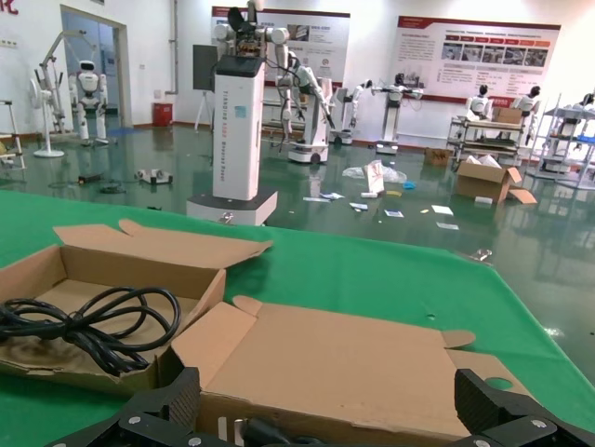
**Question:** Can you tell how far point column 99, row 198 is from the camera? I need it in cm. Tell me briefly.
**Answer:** Seen from the camera, point column 99, row 198 lies at a depth of 337.2 centimetres.

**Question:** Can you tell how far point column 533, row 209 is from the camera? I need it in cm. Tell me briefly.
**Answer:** Seen from the camera, point column 533, row 209 lies at a depth of 421.2 centimetres.

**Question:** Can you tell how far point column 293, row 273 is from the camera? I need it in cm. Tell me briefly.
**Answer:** Seen from the camera, point column 293, row 273 lies at a depth of 60.8 centimetres.

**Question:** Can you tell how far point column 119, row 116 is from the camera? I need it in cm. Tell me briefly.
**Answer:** Seen from the camera, point column 119, row 116 lies at a depth of 628.7 centimetres.

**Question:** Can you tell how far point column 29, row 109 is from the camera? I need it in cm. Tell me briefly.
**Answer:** Seen from the camera, point column 29, row 109 lies at a depth of 477.8 centimetres.

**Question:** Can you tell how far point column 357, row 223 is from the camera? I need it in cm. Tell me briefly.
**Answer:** Seen from the camera, point column 357, row 223 lies at a depth of 325.5 centimetres.

